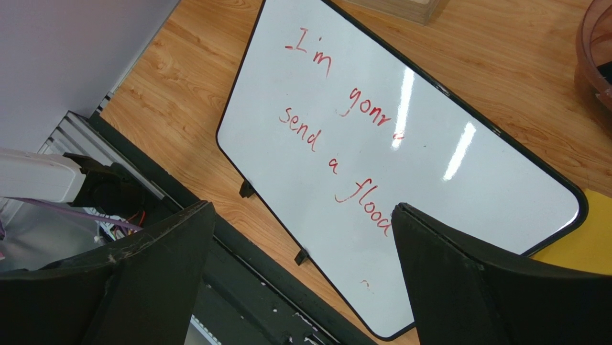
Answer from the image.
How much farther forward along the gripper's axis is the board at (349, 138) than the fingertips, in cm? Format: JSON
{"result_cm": 18.5}

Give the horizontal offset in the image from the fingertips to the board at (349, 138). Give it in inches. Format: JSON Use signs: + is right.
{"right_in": 2.3}

